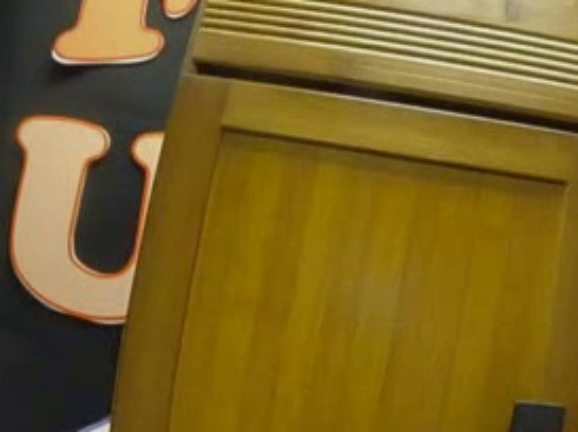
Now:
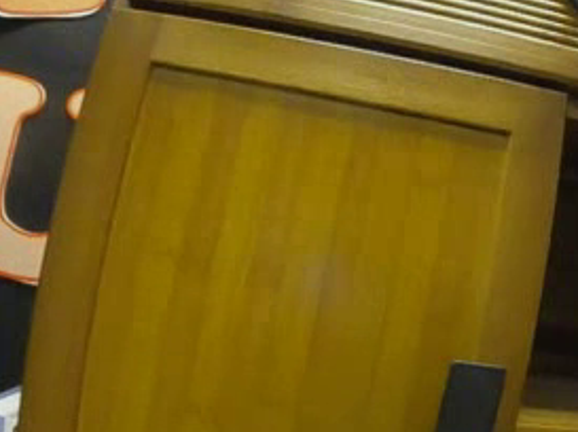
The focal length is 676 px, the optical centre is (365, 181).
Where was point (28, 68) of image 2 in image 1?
[92, 114]
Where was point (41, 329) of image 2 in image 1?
[126, 377]
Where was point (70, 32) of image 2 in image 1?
[132, 78]
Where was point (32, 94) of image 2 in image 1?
[97, 139]
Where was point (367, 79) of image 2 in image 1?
[429, 136]
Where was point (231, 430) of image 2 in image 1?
out of view
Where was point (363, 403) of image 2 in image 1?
out of view
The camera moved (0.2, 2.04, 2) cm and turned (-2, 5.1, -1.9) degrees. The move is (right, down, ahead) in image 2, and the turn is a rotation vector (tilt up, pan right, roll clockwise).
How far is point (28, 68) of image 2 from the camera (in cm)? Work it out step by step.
Match in image 1: (92, 114)
Lens distortion: too large to triangulate
Depth: about 82.3 cm
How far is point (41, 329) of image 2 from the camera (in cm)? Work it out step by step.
Match in image 1: (126, 377)
Lens distortion: too large to triangulate
Depth: about 30.7 cm
